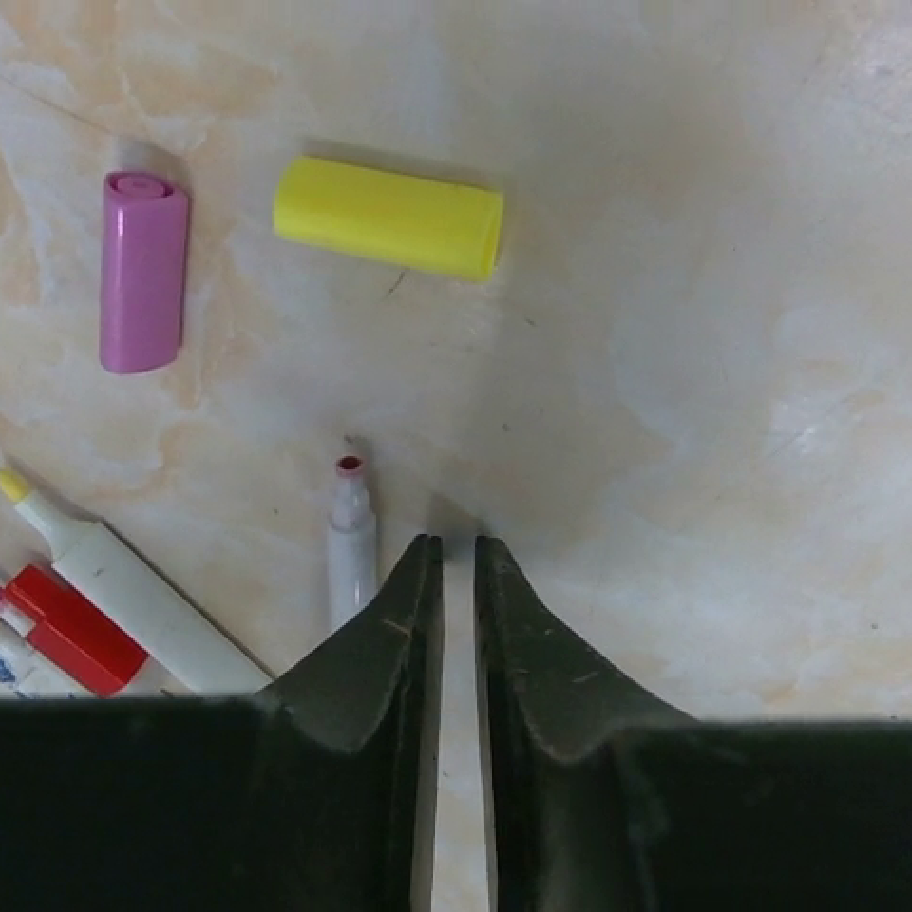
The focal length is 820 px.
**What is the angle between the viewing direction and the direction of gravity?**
roughly 37°

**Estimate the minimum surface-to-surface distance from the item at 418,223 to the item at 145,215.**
roughly 2 centimeters

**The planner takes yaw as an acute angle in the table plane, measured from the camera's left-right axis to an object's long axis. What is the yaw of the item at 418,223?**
roughly 7°

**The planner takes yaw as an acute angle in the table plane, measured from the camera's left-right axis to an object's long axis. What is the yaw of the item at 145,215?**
roughly 77°

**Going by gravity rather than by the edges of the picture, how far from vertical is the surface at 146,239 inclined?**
roughly 43°

